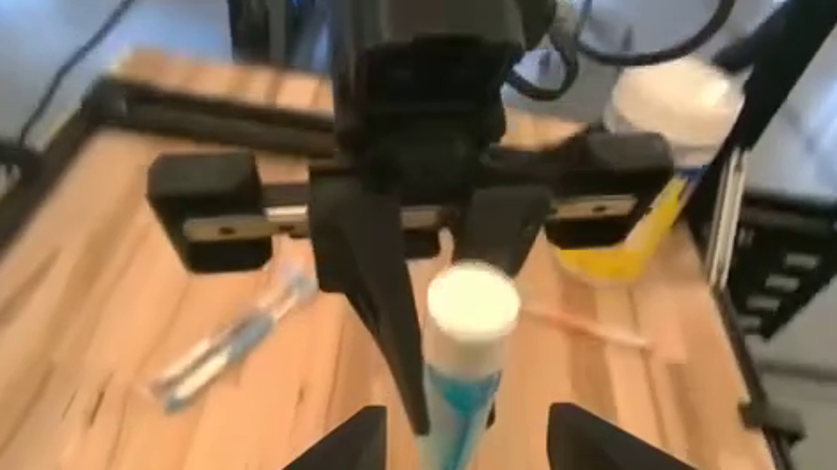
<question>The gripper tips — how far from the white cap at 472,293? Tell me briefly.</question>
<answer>Approximately 3.9 cm.</answer>
